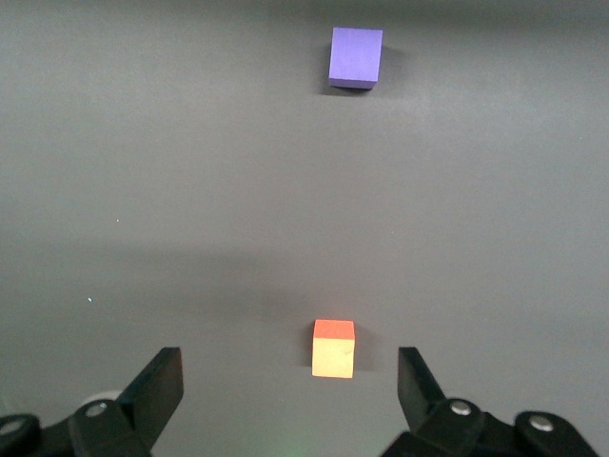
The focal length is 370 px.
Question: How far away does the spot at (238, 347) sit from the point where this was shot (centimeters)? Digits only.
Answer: 60.9

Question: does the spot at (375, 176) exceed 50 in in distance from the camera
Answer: No

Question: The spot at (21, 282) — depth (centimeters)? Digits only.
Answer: 61.4

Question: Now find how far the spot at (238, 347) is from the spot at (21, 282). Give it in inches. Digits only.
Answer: 15.1

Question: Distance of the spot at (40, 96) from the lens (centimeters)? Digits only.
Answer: 54.7

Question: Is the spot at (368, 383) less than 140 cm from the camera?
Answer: Yes

